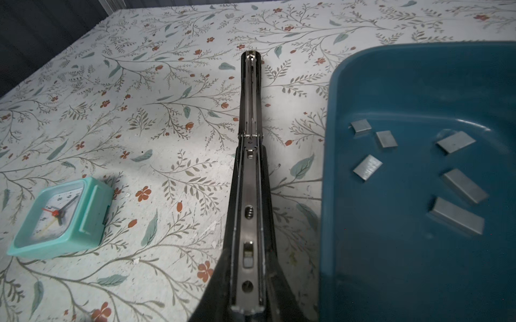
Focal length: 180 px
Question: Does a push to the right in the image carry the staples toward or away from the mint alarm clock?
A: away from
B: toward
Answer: A: away from

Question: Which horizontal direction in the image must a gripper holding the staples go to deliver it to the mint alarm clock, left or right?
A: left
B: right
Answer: A: left

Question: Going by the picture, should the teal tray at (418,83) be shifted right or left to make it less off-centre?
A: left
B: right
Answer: A: left

